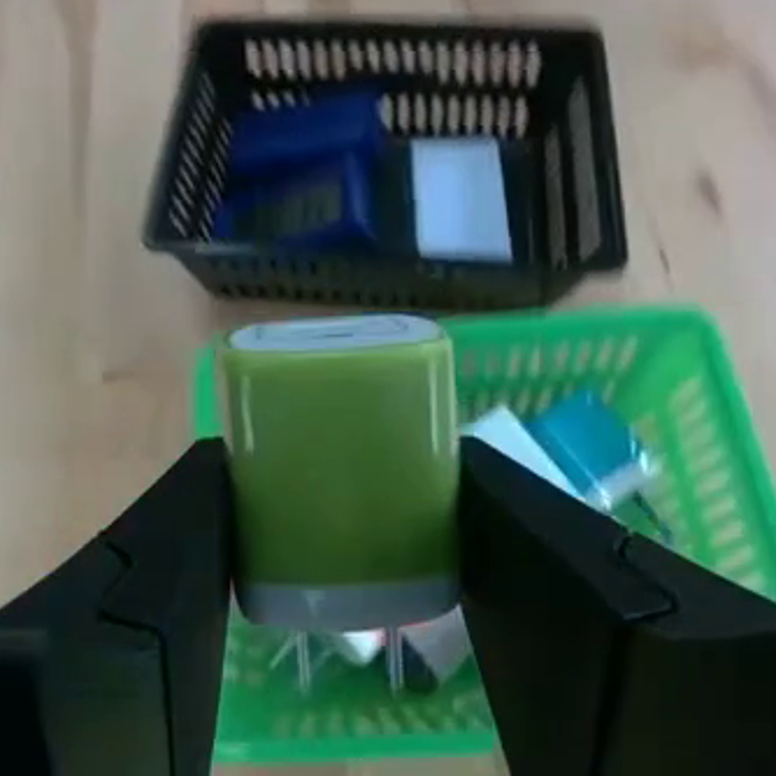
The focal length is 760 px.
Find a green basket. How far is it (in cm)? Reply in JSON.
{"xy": [630, 354], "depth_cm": 23.4}
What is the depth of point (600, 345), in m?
0.23
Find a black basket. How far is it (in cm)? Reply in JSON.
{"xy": [507, 82], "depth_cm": 30.3}
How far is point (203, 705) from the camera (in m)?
0.08
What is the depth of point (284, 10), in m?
0.38
